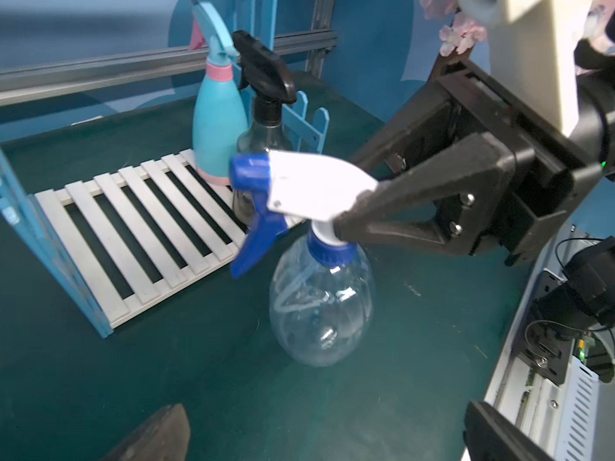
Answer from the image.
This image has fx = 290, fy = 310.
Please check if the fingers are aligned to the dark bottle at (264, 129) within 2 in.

no

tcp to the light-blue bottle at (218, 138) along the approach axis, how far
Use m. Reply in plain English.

Measured along the approach axis, the fingertips are short of the light-blue bottle at (218, 138) by 0.339 m.

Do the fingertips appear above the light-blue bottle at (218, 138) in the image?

No.

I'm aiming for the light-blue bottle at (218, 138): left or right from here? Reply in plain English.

With respect to the fingers, the light-blue bottle at (218, 138) is located on the left.

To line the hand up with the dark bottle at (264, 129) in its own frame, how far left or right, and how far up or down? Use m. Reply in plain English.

The in-plane displacement from the gripper axis to the dark bottle at (264, 129) amounts to 0.068 m left and 0.047 m up.

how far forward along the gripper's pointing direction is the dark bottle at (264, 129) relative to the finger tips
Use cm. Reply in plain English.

Along where the gripper points, the separation between its tips and the dark bottle at (264, 129) is 27.7 cm.

